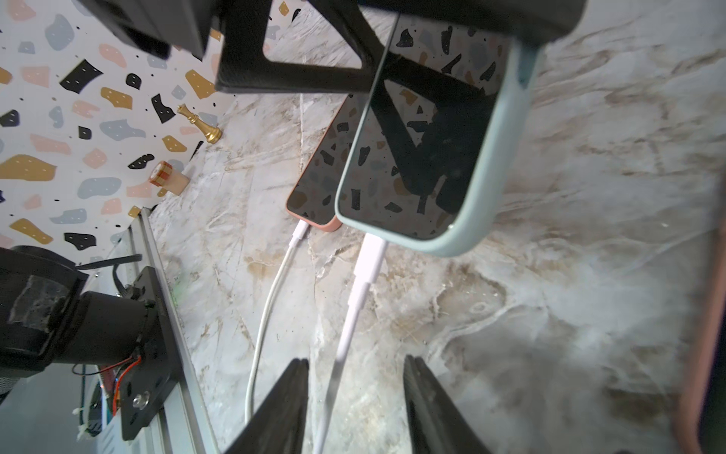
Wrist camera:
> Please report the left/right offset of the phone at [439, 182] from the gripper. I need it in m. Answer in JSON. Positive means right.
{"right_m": 0.024}
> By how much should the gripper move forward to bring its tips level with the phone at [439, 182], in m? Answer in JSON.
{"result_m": 0.012}
